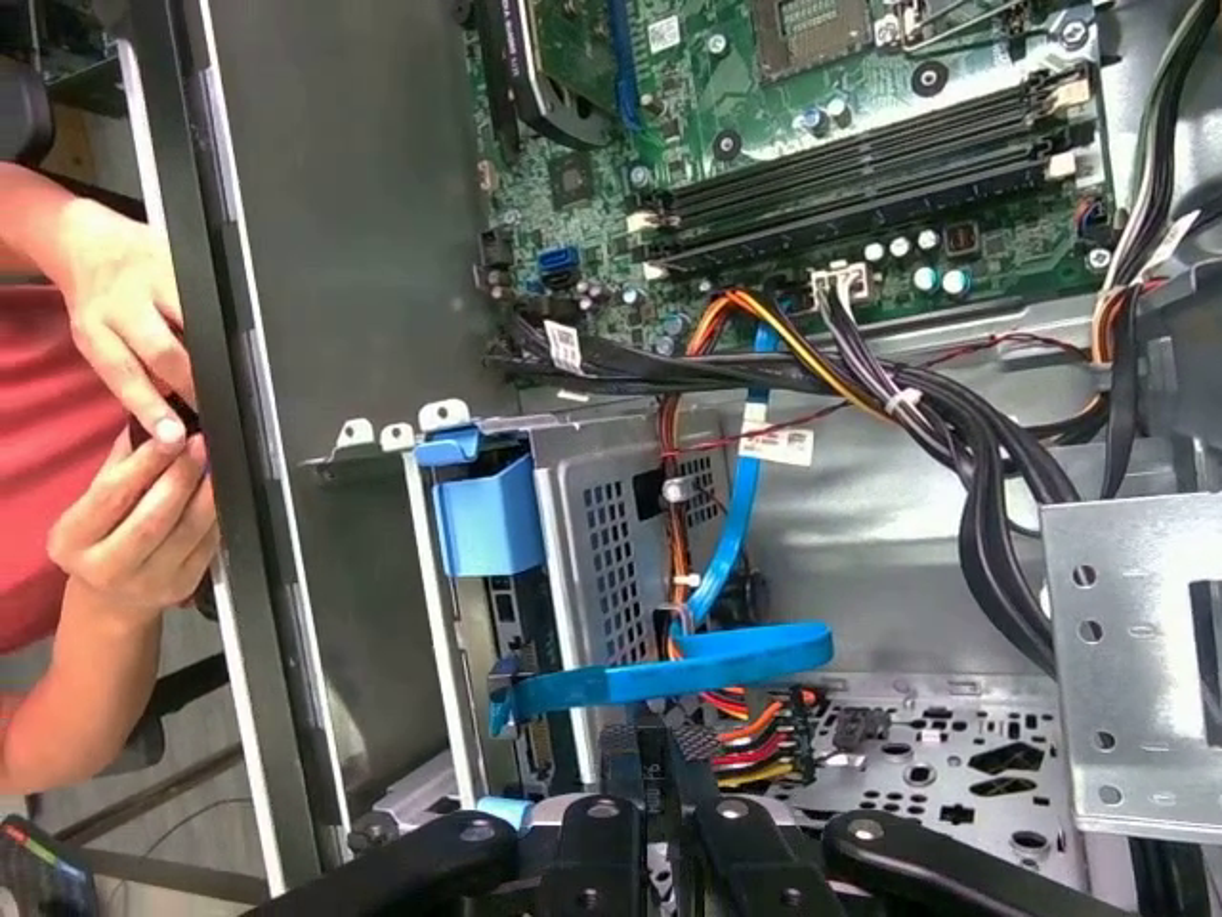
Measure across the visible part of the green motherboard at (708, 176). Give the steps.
Real size ~ 25.1 cm
Edge pixels: (480, 176), (1106, 176)
Size in the image = 1106 - 480 = 626 px
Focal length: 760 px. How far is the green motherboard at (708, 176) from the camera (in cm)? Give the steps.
Distance from the camera = focal length * real size / size in the image = 760 * 25.1 / 626 = 30.5 cm
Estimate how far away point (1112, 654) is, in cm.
13.3
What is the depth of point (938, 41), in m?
0.26
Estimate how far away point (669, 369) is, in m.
0.25
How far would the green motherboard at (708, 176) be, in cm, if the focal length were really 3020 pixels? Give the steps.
Distance from the camera = focal length * real size / size in the image = 3020 * 25.1 / 626 = 121.1 cm
